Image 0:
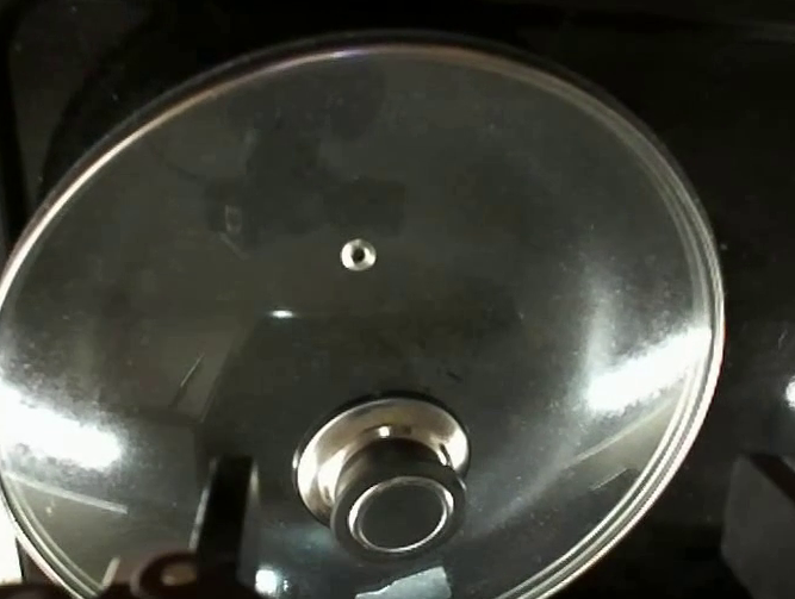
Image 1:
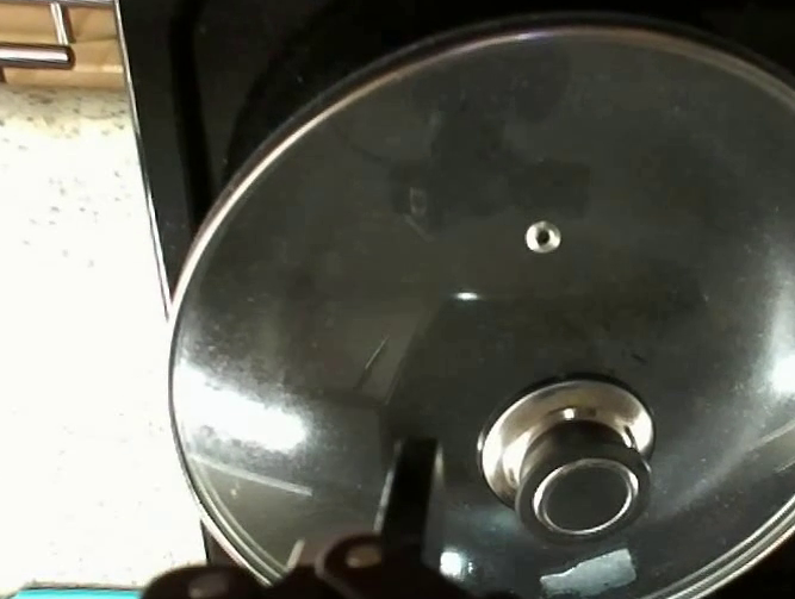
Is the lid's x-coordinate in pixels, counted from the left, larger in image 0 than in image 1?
no

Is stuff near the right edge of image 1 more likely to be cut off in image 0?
no

